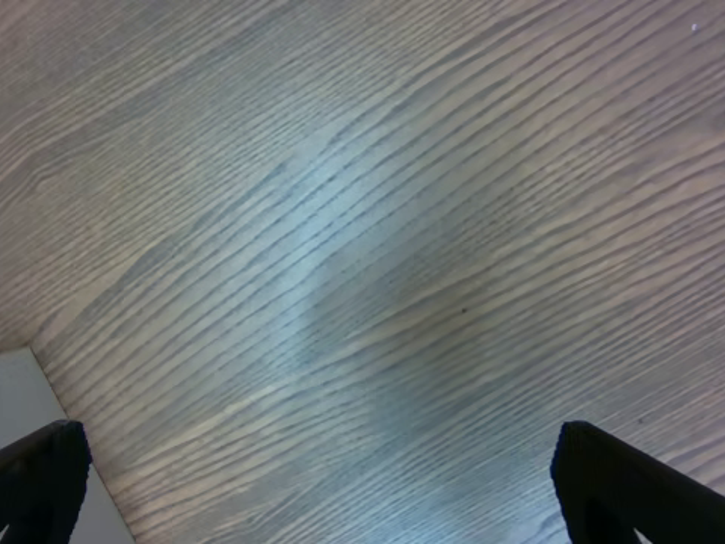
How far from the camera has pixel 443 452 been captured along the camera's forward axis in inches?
12.82

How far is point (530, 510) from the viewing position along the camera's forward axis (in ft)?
1.073

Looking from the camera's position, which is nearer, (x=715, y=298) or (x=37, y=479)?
(x=37, y=479)

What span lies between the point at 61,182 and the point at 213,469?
225 mm

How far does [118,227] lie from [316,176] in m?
0.140

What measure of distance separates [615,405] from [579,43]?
0.226 metres

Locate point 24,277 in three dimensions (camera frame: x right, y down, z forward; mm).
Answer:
(-239, 4, 323)

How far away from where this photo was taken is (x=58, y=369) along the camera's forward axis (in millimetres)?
326

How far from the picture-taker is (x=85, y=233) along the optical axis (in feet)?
1.052

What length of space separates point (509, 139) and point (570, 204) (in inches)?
2.16

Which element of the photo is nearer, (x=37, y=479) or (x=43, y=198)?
(x=37, y=479)

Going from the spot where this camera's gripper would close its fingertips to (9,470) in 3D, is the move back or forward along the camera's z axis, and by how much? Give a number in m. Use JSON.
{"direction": "back", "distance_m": 0.026}

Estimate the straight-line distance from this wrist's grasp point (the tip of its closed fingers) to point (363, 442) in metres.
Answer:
0.244

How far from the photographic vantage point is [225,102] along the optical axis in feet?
1.035

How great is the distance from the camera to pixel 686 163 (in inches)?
12.42

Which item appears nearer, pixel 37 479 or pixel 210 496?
pixel 37 479

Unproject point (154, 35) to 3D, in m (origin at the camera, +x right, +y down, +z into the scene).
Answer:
(-0.139, -0.159, 0.314)

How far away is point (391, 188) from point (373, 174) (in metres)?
0.015

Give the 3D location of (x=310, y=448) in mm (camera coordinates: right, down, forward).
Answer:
(-36, 118, 326)

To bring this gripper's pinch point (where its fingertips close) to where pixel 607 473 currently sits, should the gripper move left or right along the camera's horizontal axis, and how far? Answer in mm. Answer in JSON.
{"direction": "right", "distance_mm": 49}

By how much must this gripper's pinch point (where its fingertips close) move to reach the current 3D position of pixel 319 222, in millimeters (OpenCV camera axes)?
(-19, -67, 225)

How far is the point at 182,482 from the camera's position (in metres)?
0.328

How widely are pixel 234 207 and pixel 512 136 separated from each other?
0.183 m

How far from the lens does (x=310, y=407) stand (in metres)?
0.325

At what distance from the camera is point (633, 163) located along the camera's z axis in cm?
31.6
